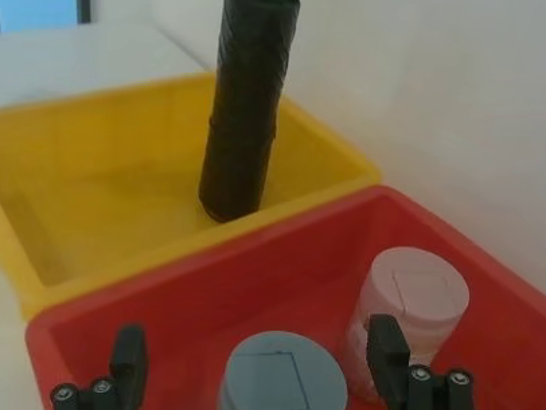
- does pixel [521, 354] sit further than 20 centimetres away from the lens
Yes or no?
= Yes
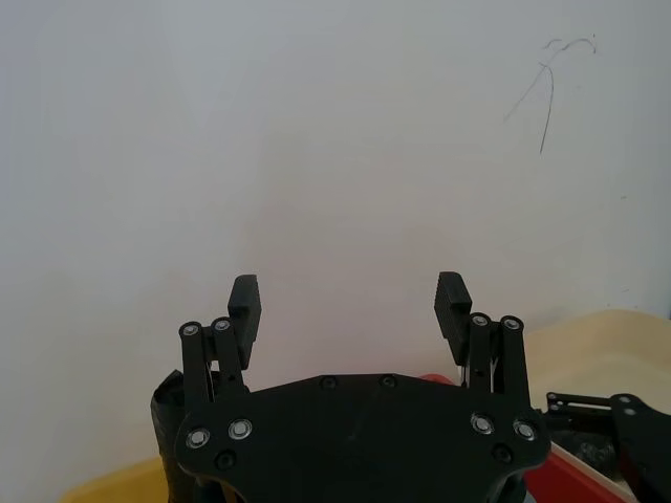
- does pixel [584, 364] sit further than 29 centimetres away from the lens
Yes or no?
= Yes
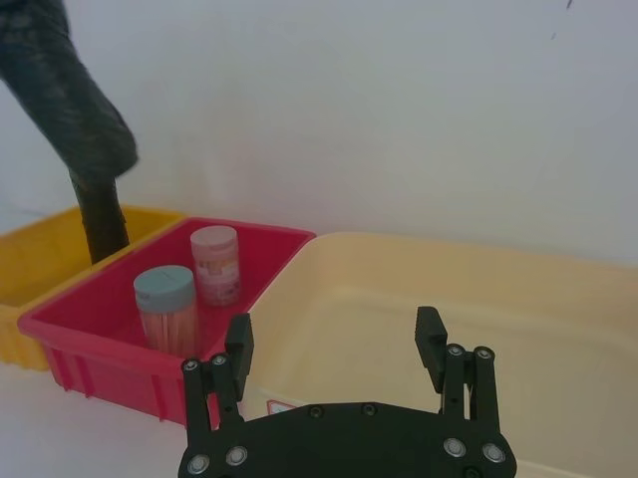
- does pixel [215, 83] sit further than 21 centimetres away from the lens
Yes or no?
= Yes
